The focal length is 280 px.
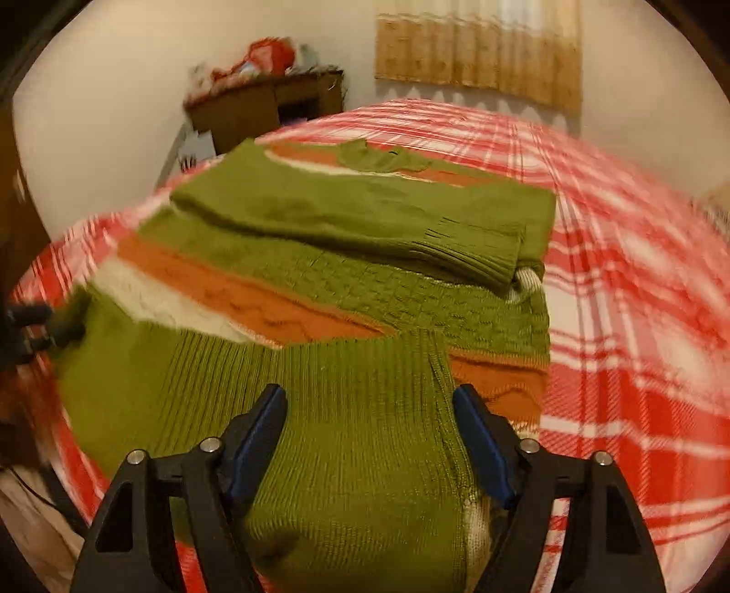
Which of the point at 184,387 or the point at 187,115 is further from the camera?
the point at 187,115

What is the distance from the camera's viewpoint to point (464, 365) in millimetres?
126

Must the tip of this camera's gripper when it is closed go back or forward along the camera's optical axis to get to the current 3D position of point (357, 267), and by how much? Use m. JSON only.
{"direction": "forward", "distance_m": 0.048}

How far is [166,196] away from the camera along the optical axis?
31.7cm

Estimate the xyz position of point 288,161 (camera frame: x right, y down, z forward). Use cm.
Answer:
(-10.9, -21.0, 33.4)

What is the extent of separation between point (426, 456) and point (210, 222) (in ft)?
0.88

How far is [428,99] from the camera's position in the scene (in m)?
1.64

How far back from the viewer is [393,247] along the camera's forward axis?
17.7cm

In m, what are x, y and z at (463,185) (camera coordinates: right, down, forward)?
(0.105, -0.140, 0.268)

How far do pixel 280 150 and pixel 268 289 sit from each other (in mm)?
305

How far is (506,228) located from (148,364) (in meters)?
0.26

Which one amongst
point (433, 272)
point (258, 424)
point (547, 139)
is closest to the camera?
point (258, 424)

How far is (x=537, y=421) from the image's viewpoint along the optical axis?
0.343 feet

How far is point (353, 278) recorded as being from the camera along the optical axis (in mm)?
171

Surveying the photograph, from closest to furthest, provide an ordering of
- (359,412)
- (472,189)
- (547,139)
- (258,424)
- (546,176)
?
(258,424) < (359,412) < (472,189) < (546,176) < (547,139)

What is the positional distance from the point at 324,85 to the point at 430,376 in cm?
234.4

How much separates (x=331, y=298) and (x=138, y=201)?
1.95 m

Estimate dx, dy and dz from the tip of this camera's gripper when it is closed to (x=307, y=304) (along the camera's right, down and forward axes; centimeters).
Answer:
(-3.5, -4.2, 3.0)

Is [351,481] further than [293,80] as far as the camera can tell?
No

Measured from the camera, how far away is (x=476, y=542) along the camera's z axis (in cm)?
7.1

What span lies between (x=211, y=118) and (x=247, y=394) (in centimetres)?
194.5

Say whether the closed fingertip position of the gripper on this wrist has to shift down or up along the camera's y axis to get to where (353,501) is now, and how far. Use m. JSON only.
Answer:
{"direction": "down", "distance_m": 0.032}

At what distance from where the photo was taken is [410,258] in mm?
177

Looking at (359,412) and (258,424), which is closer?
(258,424)

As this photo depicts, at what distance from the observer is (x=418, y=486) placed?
0.288ft

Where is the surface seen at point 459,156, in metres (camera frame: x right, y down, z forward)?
(0.138, -0.237, 0.357)

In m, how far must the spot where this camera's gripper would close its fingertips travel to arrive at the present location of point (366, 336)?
0.03
